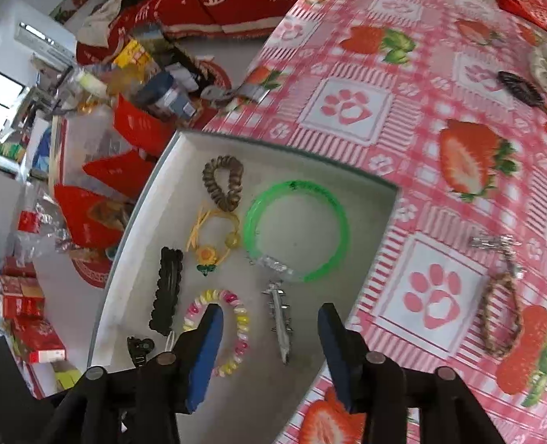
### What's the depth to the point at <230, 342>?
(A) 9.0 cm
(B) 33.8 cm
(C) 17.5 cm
C

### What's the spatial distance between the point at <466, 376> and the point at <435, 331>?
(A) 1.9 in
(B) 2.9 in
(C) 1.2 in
A

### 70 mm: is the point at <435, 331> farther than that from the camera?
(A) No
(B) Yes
B

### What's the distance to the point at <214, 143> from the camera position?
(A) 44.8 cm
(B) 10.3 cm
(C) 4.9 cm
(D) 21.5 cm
D

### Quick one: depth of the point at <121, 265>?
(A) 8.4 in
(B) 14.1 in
A

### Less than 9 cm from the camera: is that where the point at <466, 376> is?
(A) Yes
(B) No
B

